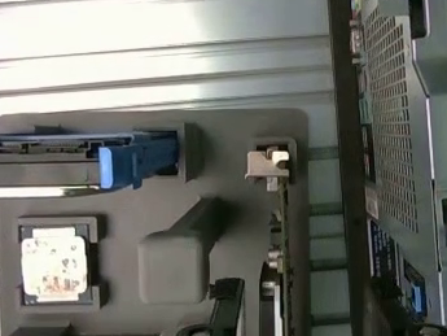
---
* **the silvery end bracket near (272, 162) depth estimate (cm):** 24
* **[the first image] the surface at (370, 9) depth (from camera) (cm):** 27
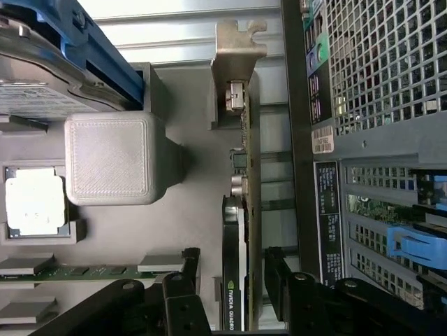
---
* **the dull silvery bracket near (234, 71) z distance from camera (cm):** 12
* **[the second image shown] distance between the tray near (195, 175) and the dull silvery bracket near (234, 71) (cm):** 12
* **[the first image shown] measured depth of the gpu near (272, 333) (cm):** 29
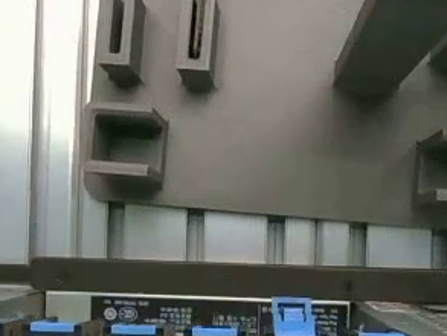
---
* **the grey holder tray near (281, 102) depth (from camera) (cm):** 30
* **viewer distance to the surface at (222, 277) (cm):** 28
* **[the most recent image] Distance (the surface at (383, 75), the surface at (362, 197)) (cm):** 6
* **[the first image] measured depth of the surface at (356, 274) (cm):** 34
